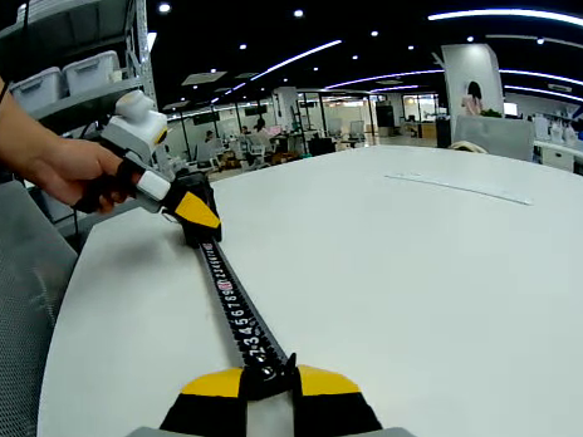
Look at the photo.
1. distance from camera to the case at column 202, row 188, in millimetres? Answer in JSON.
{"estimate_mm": 306}
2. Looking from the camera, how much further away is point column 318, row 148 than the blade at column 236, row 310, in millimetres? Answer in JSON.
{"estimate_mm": 4748}
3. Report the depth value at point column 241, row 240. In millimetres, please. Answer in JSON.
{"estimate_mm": 306}
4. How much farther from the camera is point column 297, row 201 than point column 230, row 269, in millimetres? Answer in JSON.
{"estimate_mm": 212}
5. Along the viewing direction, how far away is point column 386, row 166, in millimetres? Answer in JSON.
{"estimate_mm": 629}
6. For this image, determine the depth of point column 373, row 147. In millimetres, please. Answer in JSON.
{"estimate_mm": 1074}
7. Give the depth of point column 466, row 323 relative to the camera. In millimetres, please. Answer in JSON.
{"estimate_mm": 131}
